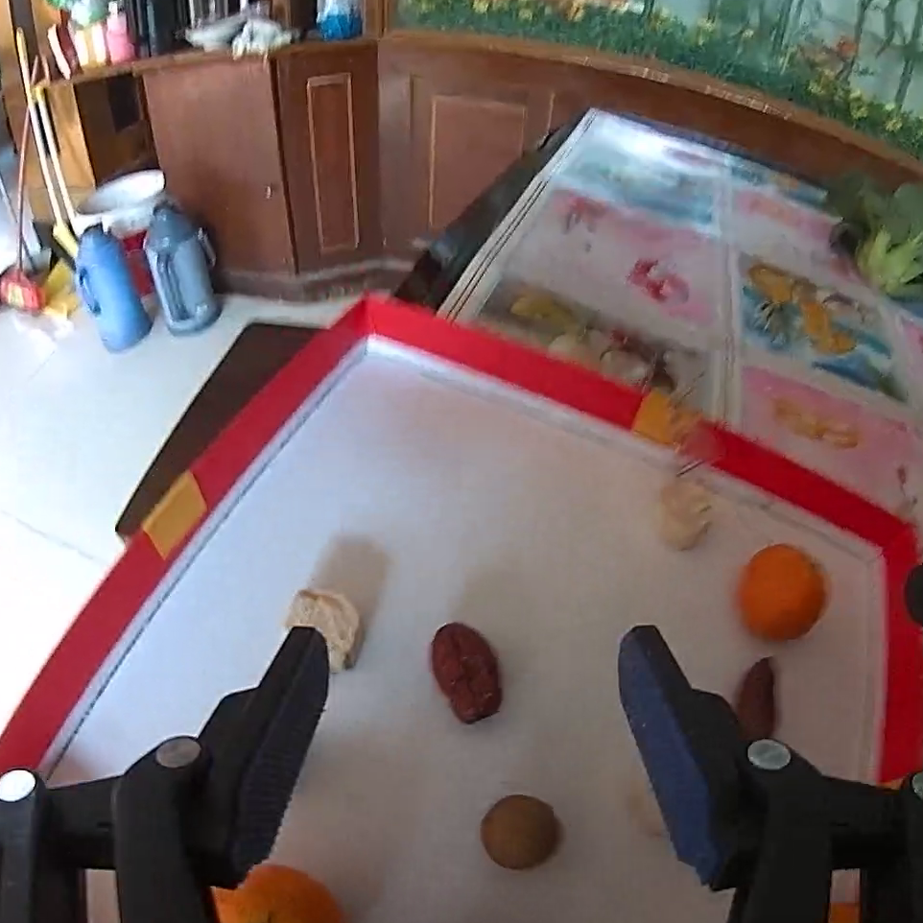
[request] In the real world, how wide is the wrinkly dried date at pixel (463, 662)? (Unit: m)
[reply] Around 0.018 meters, I'd say.
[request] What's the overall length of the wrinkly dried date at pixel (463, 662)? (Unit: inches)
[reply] 1.1 inches, roughly.
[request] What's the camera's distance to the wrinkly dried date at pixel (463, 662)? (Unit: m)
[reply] 0.162 meters, roughly.
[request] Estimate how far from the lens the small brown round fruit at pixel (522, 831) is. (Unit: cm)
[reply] Approximately 12.9 centimeters.
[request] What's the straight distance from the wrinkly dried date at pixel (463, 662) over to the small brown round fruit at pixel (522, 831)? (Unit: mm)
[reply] Best guess: 51 millimeters.
